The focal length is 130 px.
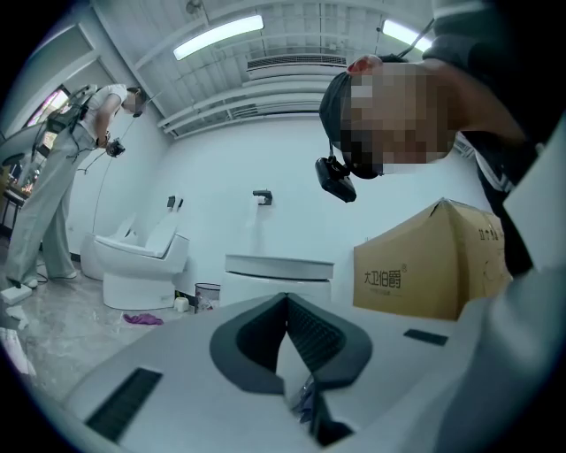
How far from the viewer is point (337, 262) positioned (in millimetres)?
1001

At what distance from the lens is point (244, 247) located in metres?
1.116

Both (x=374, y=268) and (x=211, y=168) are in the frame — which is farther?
(x=211, y=168)

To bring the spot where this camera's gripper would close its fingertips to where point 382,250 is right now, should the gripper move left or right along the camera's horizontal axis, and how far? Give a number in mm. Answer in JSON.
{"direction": "right", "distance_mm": 498}

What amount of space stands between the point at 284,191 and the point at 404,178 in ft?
4.517

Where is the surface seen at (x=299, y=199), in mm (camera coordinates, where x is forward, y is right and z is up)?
(1199, 133, 259)

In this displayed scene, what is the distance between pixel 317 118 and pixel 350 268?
78.95 inches

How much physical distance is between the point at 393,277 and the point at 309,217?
77.8 cm

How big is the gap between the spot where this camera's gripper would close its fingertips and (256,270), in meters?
0.160

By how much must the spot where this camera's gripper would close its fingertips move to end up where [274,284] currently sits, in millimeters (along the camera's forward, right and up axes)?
(134, -27, -55)

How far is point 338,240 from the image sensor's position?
1.052m

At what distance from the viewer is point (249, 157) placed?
1443mm

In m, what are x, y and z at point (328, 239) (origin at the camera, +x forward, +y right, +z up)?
(1.064, 0.359, -0.095)

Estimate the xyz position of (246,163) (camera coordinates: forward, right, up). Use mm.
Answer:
(1418, -441, 744)

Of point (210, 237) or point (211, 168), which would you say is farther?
point (211, 168)

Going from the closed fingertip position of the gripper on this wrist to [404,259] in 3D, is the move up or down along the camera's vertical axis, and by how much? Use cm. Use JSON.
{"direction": "down", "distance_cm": 7.2}

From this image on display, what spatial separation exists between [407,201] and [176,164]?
10.133 feet

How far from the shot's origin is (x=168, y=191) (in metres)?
1.466

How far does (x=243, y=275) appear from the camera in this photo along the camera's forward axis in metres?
0.257

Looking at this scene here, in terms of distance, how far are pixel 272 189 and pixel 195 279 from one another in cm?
113.4

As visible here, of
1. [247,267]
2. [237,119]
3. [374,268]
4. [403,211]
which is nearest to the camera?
[247,267]

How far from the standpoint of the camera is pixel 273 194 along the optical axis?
1245 mm

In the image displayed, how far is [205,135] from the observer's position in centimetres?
175.9

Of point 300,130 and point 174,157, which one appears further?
point 174,157

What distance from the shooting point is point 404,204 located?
107.1cm

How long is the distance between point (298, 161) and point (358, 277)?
48.65 inches

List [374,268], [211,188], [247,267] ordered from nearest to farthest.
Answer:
[247,267] → [374,268] → [211,188]
